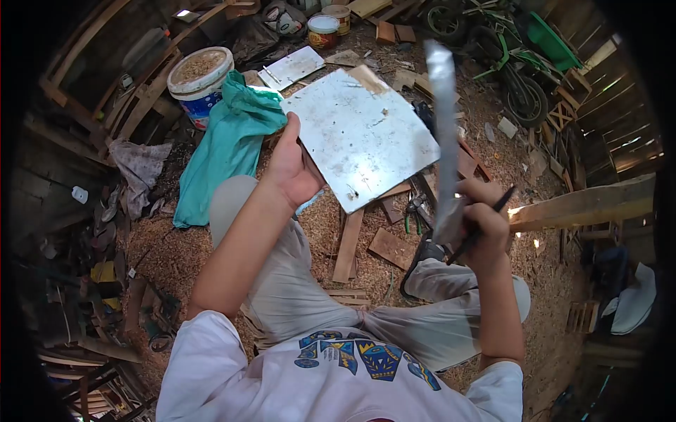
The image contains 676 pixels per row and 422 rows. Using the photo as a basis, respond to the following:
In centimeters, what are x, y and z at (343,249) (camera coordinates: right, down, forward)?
(1.0, 11.6, 78.3)

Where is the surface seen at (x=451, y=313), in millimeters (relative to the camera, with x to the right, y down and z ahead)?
(236, 206, 386)

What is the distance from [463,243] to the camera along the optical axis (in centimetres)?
22.1

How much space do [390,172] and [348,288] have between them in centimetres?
62.0

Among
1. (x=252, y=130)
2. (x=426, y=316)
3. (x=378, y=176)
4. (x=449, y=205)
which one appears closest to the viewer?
(x=449, y=205)

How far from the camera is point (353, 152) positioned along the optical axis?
0.299 meters

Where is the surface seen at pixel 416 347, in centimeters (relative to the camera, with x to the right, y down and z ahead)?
(16.7, 28.8, 39.6)

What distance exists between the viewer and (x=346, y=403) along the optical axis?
0.161 metres

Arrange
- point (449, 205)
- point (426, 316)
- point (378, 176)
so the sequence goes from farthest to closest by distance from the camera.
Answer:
1. point (426, 316)
2. point (378, 176)
3. point (449, 205)

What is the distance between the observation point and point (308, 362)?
25.0 cm

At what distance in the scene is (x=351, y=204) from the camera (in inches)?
11.63

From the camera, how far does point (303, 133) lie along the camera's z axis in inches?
12.20

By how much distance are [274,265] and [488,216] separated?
0.332 meters

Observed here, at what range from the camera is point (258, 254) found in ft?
0.962

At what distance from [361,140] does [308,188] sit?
10.3 cm

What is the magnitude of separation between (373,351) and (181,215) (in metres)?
0.828

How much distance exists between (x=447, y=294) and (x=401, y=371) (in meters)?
0.362

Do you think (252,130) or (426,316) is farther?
(252,130)

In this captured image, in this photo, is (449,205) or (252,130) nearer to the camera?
(449,205)

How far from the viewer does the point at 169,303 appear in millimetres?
674

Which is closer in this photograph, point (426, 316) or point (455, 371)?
point (426, 316)

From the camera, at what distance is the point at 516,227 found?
0.707 meters

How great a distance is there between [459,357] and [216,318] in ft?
1.546
